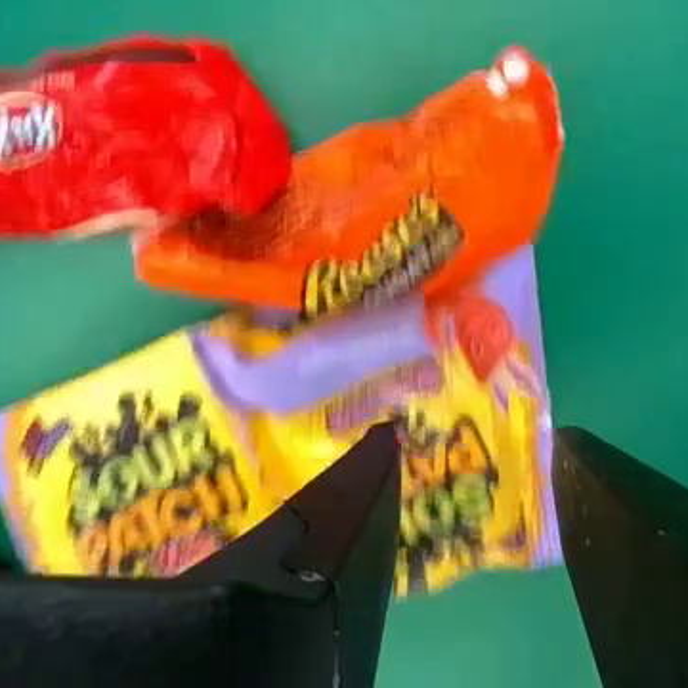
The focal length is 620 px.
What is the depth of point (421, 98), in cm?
12.7
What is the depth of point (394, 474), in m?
0.091
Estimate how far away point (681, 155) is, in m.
0.132
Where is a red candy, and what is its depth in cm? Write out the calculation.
Pixel: (123, 136)
Opposite edges: (43, 58), (67, 234)
Span in pixels = √((67 - 43)² + (234 - 58)²) = 178 px
Actual span ≈ 3.1 cm
Distance from the camera = focal length · actual span / span in pixels = 620 · 3.1 / 178 = 10.8 cm
